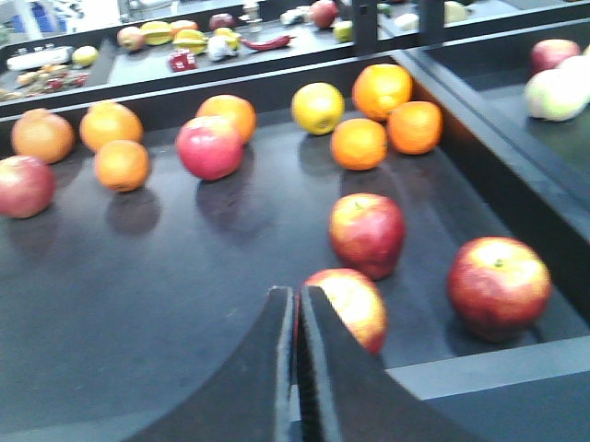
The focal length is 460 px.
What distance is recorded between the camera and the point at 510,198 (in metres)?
0.502

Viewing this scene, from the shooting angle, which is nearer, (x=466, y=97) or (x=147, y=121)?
(x=466, y=97)

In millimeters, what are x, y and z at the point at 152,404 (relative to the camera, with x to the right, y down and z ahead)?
(-118, 165, 385)

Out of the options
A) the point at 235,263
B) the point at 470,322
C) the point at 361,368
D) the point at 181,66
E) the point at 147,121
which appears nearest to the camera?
the point at 361,368

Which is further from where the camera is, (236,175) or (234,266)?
(236,175)

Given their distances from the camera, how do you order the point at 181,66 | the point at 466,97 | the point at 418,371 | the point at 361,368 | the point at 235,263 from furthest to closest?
the point at 181,66 → the point at 466,97 → the point at 235,263 → the point at 418,371 → the point at 361,368

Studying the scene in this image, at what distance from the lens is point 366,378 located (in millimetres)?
77

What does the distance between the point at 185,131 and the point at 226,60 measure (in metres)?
0.688

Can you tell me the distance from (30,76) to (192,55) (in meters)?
0.577

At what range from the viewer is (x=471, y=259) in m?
0.383

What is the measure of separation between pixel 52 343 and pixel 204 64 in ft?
3.232

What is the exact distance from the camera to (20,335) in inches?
18.83

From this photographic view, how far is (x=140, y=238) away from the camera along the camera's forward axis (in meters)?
0.599

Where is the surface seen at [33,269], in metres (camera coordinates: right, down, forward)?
(-0.325, 0.077, 0.576)

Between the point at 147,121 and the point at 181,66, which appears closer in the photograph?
the point at 147,121

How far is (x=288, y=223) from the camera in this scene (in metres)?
0.575

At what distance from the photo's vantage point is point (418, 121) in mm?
638

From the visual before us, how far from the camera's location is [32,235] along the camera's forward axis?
25.44 inches

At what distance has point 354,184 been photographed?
0.625 metres

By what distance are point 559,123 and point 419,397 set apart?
22.75 inches

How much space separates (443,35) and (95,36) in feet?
4.041

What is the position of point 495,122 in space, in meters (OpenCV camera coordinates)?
(0.261, -0.111, 0.590)

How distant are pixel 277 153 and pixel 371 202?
0.308 metres
